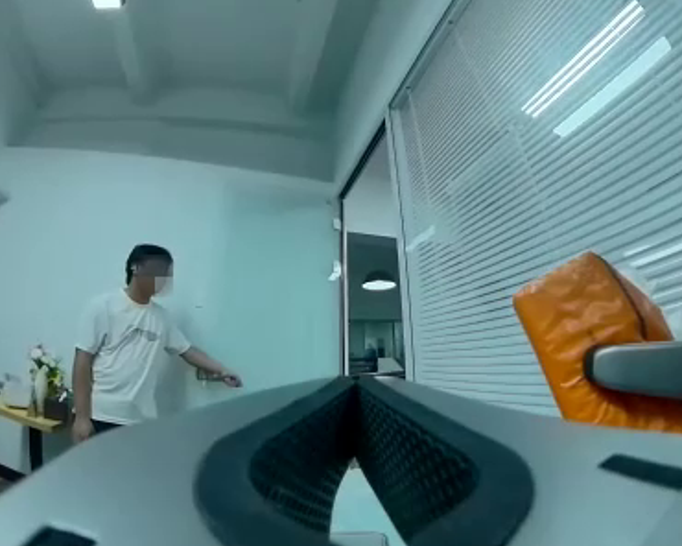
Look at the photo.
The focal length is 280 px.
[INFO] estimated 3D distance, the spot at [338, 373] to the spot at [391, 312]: 2.4m
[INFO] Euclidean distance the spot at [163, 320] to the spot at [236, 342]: 0.5m
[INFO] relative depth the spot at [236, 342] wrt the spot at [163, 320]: 0.3m
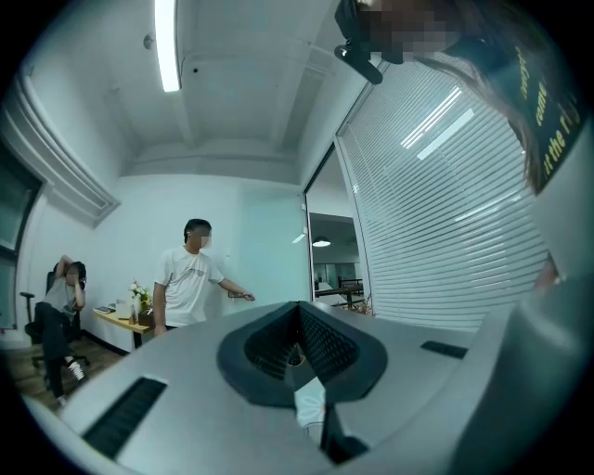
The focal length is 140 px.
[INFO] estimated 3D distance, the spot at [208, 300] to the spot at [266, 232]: 1.0m
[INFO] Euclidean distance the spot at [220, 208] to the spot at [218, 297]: 1.0m
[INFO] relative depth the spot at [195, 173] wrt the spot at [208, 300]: 0.5m
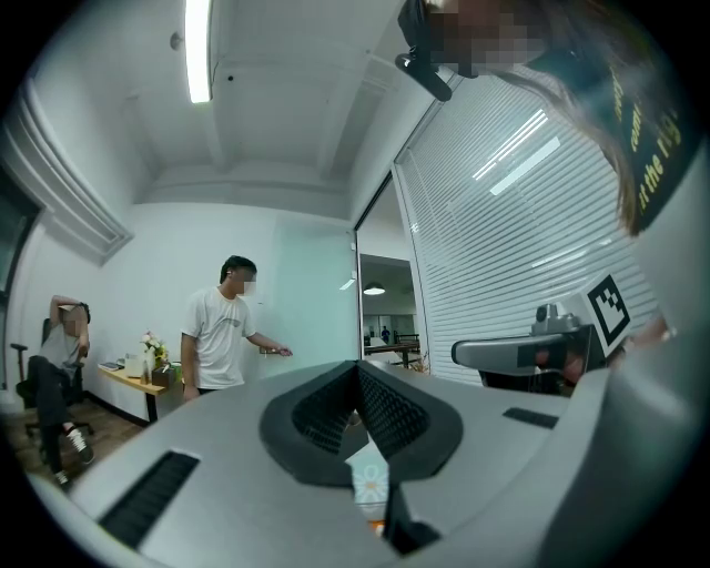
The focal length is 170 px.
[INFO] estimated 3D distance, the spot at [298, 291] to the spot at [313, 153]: 2.0m
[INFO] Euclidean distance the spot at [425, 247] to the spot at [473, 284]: 0.3m
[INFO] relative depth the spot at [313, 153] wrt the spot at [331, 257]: 0.3m
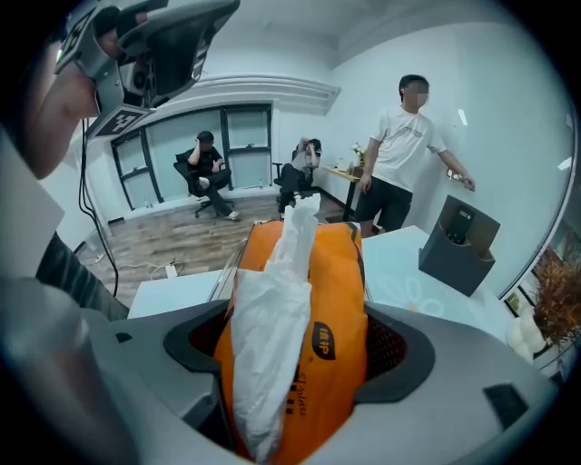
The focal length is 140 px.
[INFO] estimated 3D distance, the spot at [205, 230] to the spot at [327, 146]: 2.6m
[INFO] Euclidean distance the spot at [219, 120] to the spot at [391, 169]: 2.9m
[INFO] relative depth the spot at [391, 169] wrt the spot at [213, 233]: -0.9m
